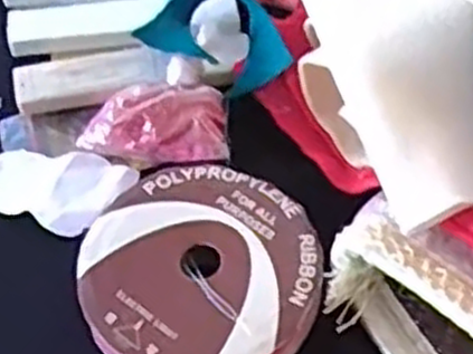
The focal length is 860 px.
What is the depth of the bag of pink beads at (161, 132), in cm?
39.7
